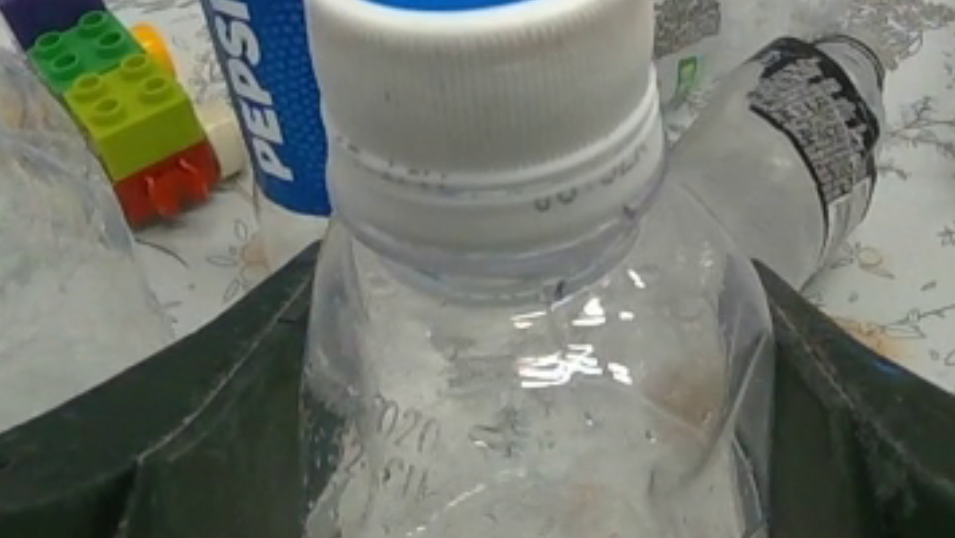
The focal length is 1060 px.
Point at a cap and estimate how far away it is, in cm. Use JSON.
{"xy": [477, 12], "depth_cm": 7.5}
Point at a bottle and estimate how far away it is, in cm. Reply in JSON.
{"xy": [536, 407], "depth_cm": 8.9}
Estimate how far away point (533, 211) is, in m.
0.083
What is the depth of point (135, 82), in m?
0.342
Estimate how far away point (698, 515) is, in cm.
9.8
